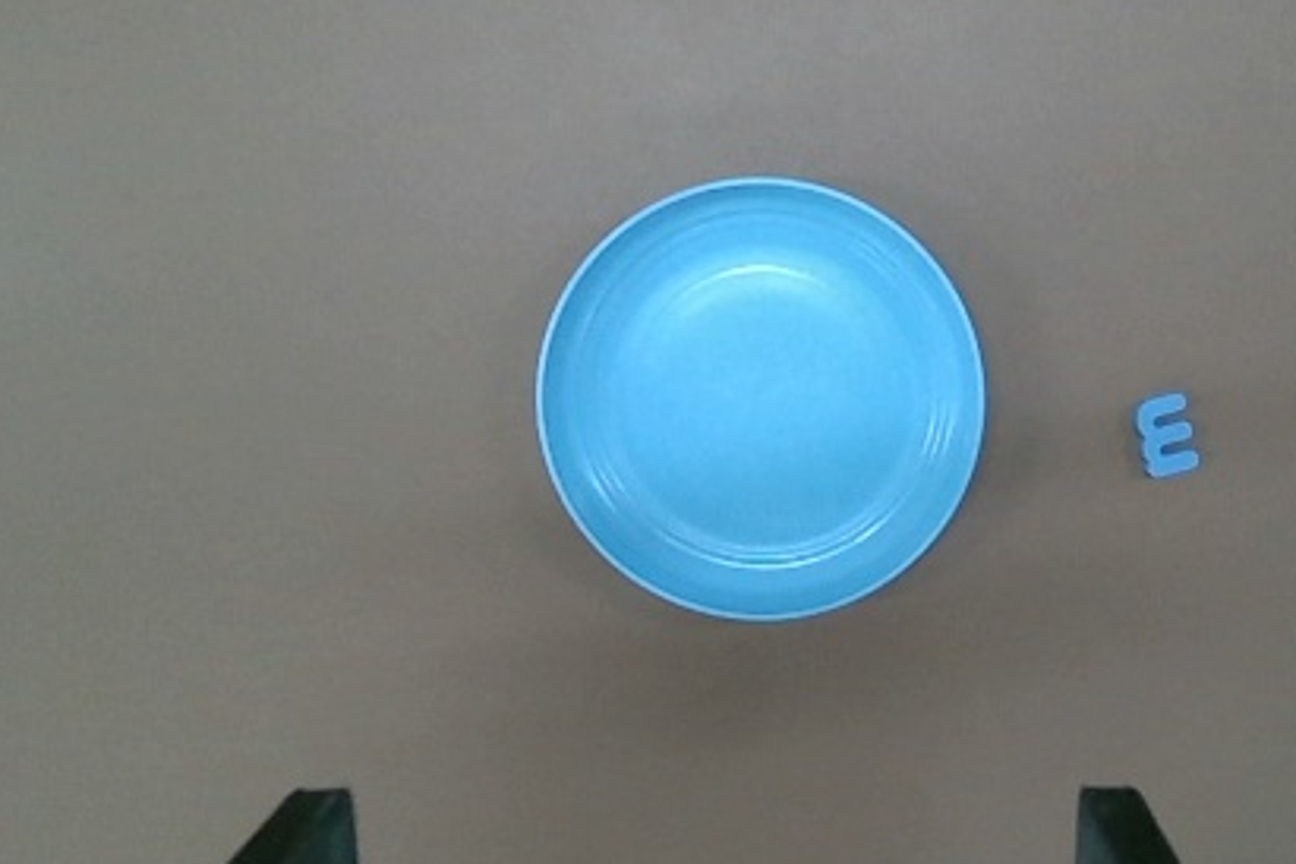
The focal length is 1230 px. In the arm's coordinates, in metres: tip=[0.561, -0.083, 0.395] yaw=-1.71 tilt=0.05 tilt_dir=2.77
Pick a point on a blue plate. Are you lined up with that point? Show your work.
Blue plate: pixel (764, 370)
Going straight down, the gripper lands at: (786, 369)
Offset right in the picture ≈ -0.010 m
Offset up in the picture ≈ 0.000 m
Picture right, in the arm's axes = (cos(yaw), sin(yaw)) = (cos(-1.71), sin(-1.71)) = (-0.139, -0.990)
Picture up, in the arm's axes = (-sin(yaw), cos(yaw)) = (0.990, -0.139)
Move = offset right × picture right + offset up × picture up = -0.010 × (-0.139, -0.990) + 0.000 × (0.990, -0.139) = (0.001, 0.010) m
Goal = tip + move = (0.561, -0.083) + (0.001, 0.010) = (0.562, -0.073) m
Length of the move = √(0.001² + 0.010²) = 0.010 m
Lined up (within 0.02 m)? 0.010 < 0.02, so yes
